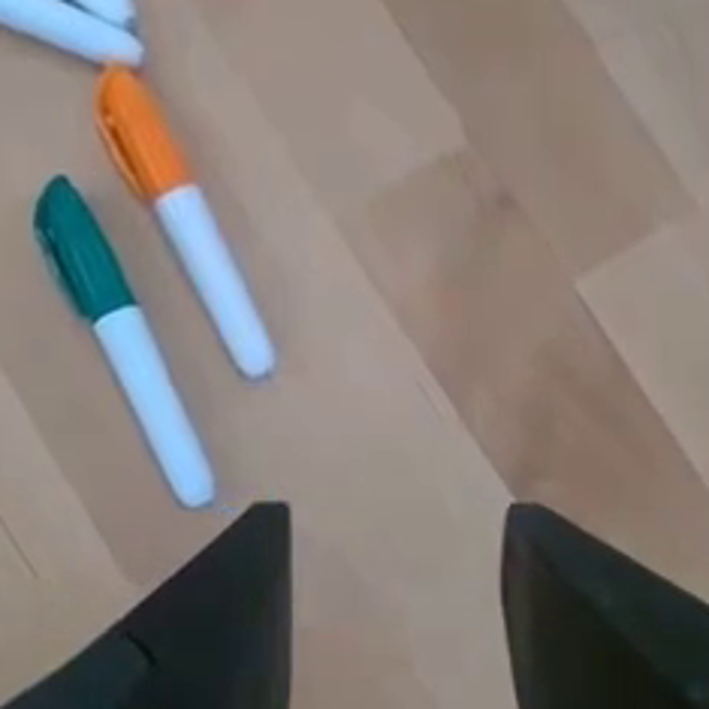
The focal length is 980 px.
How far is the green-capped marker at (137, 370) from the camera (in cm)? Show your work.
True size ~ 8.8 cm
Opposite edges: (47, 189), (204, 504)
Size in pixels = sqrt((204 - 47)**2 + (504 - 189)**2) = 352 px
Distance = focal length * true size / size in pixels = 980 * 8.8 / 352 = 24.5 cm
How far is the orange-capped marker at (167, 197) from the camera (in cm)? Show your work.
True size ~ 9.0 cm
Opposite edges: (105, 73), (257, 378)
Size in pixels = sqrt((257 - 105)**2 + (378 - 73)**2) = 341 px
Distance = focal length * true size / size in pixels = 980 * 9.0 / 341 = 25.9 cm
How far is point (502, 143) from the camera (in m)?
0.275
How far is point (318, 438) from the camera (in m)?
0.251
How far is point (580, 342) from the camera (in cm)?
26.7
